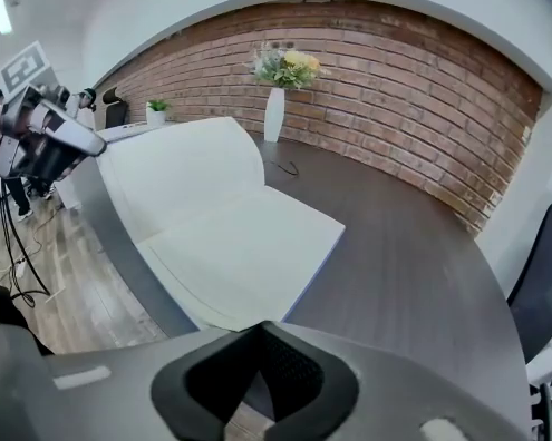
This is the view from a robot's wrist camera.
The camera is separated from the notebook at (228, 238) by 6.5 inches.
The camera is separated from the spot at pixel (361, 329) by 4.6 inches.
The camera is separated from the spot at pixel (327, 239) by 7.7 inches.
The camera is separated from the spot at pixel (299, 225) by 8.1 inches.
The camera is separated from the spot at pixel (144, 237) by 5.8 inches.
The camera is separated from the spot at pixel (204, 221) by 7.1 inches.
